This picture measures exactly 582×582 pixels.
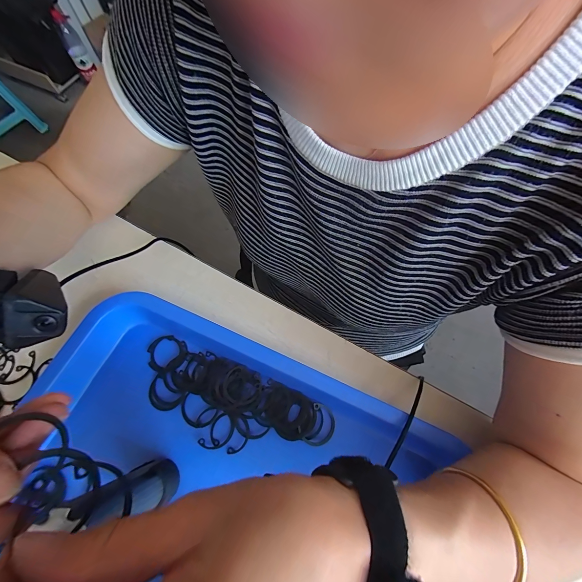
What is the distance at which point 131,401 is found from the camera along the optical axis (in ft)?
0.908

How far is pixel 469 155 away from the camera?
14.0cm

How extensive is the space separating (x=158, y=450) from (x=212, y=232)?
3.363 feet

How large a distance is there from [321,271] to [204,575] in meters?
0.209

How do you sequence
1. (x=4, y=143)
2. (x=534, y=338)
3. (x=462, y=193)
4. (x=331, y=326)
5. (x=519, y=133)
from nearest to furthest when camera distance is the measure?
(x=519, y=133) < (x=462, y=193) < (x=534, y=338) < (x=331, y=326) < (x=4, y=143)

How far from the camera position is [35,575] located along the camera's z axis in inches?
3.48

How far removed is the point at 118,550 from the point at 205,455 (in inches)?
6.85

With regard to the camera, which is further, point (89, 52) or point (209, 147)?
point (89, 52)

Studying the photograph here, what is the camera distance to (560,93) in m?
0.120

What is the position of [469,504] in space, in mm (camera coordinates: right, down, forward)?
(98, 117, 154)

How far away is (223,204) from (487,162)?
0.766 ft

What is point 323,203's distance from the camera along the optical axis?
7.85 inches

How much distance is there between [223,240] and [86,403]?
3.303 feet

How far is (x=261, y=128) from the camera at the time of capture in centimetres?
18.7

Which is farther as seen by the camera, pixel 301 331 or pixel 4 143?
pixel 4 143

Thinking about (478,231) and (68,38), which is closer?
(478,231)

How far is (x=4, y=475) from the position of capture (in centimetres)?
10.3

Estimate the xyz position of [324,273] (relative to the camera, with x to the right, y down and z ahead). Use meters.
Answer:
(0.031, -0.016, 0.255)

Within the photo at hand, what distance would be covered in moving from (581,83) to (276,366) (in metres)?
0.273

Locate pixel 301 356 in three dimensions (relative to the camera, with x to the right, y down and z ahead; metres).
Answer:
(0.011, 0.068, 0.294)

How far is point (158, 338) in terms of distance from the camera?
0.292 m

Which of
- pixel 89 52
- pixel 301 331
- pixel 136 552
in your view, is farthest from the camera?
pixel 89 52

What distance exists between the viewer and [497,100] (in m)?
0.126
